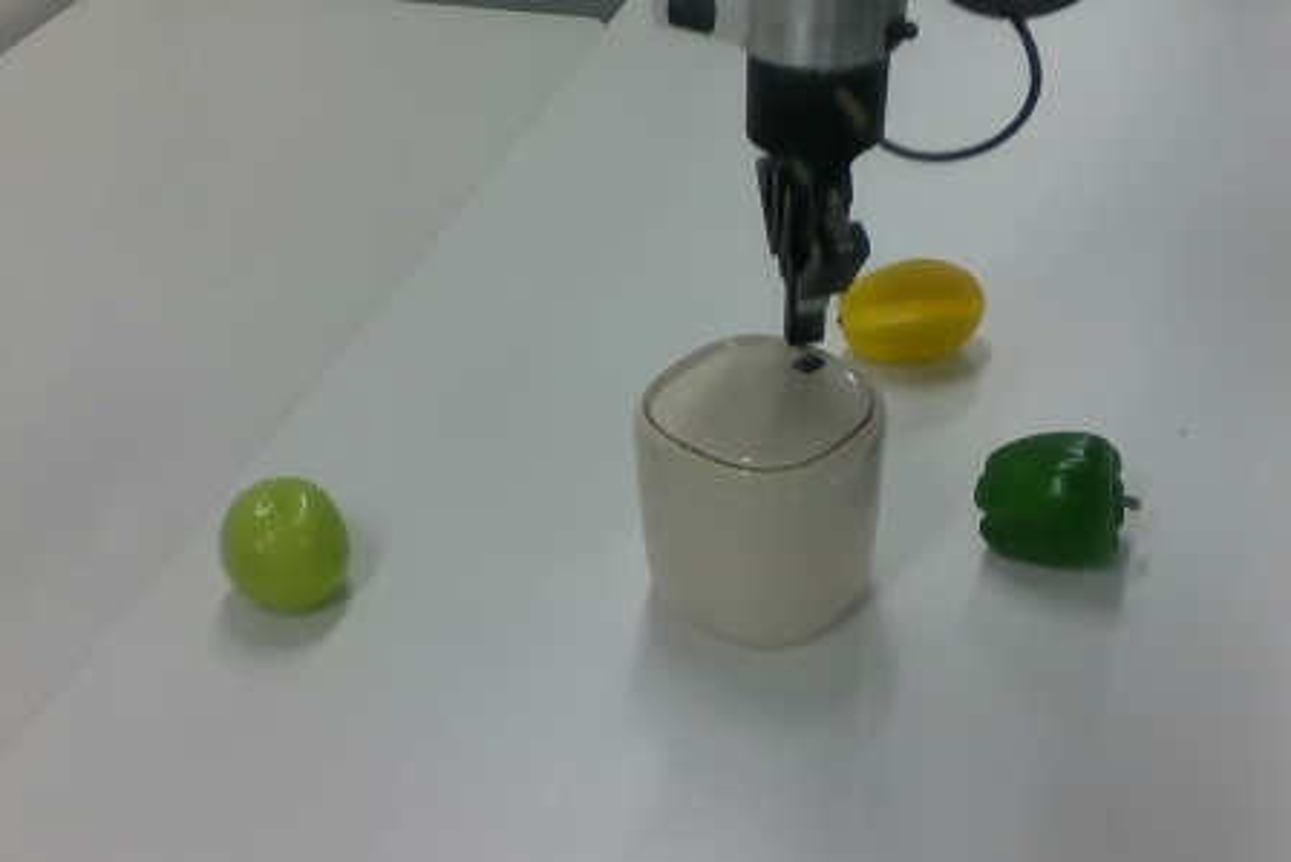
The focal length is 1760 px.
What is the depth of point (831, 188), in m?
0.924
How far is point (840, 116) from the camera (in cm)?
90.0
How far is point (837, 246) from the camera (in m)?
0.916
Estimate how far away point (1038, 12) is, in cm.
78.1
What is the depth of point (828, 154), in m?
0.911
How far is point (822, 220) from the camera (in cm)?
93.2
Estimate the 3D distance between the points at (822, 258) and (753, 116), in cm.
8.3
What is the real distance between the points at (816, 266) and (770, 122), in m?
0.080
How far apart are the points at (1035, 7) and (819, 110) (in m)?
0.148
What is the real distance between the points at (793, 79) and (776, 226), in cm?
10.7
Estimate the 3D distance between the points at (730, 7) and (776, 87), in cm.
4.7
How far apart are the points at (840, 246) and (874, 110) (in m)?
0.072
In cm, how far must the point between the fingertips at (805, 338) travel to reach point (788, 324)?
1.7
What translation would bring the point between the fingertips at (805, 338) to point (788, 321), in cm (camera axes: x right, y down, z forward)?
-1.1, -0.9, -1.1
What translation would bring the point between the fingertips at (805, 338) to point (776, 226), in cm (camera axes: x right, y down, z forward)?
-2.1, -6.1, -3.5
